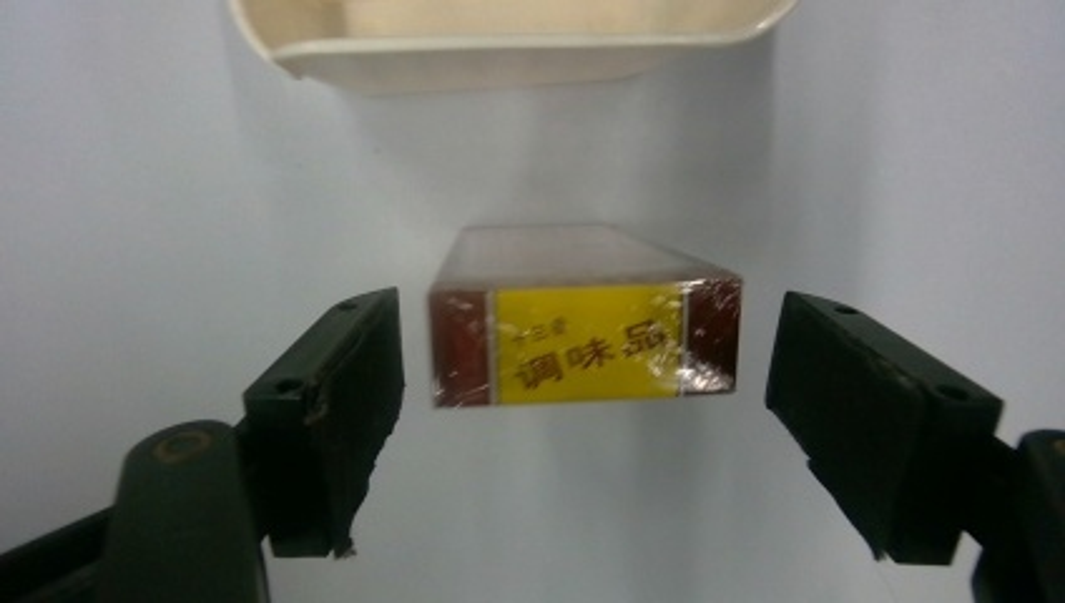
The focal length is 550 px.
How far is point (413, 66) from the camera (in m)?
0.139
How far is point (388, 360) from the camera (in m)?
0.094
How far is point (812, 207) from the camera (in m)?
0.226
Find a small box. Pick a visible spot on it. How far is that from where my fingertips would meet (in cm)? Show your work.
Where the fingertips would meet: at (574, 332), depth ≈ 11.2 cm
Small box: at (581, 315), depth ≈ 10.1 cm
Ahead = object depth − fingertip depth = 10.1 − 11.2 = -1.1 cm
Right of the fingertips ≈ 0.0 cm
Down from the fingertips ≈ -0.4 cm
Straight-line distance = √(ahead² + right² + down²) = √((-1.1)² + 0.0² + (-0.4)²) = 1.2 cm
